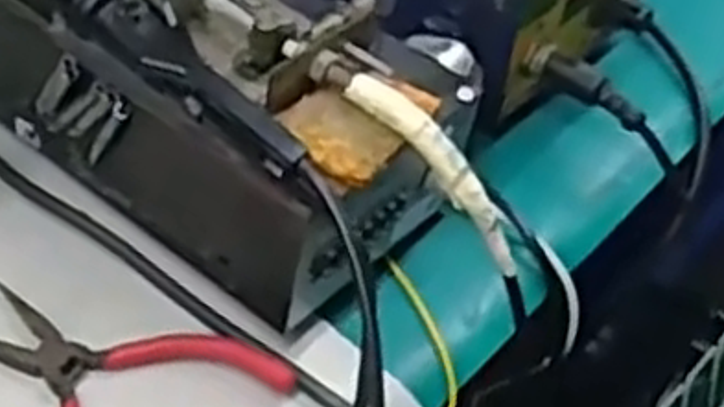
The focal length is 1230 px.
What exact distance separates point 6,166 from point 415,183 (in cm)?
17.4

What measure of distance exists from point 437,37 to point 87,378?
20.5cm

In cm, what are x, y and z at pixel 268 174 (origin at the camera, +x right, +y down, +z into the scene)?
(-3.3, -1.0, 43.1)

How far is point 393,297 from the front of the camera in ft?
1.668

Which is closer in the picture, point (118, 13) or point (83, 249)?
point (118, 13)

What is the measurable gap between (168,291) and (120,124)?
7.1cm

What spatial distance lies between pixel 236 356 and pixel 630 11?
25.8cm

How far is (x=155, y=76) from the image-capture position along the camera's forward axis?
43.2 cm

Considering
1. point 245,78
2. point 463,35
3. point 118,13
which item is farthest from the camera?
point 463,35

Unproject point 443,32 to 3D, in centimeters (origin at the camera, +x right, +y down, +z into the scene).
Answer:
(3.4, -7.3, 52.9)

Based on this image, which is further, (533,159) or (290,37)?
(533,159)

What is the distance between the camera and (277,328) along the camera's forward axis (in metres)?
0.462

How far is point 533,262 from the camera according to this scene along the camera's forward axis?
53.0 centimetres

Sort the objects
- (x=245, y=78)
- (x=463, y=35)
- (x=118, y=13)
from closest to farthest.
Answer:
(x=118, y=13) < (x=245, y=78) < (x=463, y=35)

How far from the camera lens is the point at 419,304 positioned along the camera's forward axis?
509 millimetres

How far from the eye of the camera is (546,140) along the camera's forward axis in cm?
58.2

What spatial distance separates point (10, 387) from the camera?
17.61 inches

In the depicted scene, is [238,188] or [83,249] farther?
[83,249]

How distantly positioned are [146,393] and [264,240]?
7.2 centimetres

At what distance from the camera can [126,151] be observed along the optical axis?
1.565ft

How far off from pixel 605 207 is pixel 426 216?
8.9cm

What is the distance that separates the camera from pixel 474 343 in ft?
1.647

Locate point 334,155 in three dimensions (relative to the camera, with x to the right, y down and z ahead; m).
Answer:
(-0.010, -0.017, 0.444)
